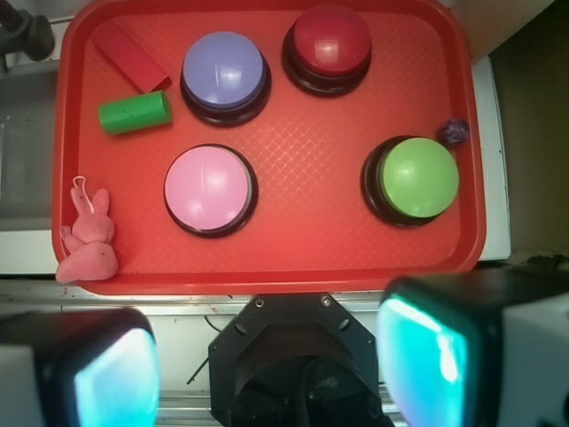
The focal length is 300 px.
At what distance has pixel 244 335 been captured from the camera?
0.252 meters

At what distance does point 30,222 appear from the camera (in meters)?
0.273

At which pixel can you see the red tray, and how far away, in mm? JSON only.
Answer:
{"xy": [294, 259], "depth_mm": 280}

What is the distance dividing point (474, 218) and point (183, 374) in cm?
30.7

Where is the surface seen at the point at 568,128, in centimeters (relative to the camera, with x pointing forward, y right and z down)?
(23.1, 23.6, -7.1)

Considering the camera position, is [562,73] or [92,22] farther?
[92,22]

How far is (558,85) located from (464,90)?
0.080m

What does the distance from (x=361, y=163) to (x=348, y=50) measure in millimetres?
100

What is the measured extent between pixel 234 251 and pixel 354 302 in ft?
0.396

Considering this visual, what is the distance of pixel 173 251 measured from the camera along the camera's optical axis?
273mm

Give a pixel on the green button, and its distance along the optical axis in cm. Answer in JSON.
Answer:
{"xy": [414, 179], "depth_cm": 25.5}

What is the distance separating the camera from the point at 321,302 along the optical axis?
26.1 centimetres

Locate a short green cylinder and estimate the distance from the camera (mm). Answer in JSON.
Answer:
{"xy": [134, 114], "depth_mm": 253}

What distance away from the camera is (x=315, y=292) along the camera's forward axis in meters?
0.271

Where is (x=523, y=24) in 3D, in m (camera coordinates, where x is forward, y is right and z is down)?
(0.230, 0.201, -0.159)

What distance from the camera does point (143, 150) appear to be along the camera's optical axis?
0.906ft

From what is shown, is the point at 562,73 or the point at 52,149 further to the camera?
the point at 52,149

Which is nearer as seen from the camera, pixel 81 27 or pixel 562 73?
pixel 562 73

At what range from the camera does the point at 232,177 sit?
0.249 meters

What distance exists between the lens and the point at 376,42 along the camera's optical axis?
0.979ft
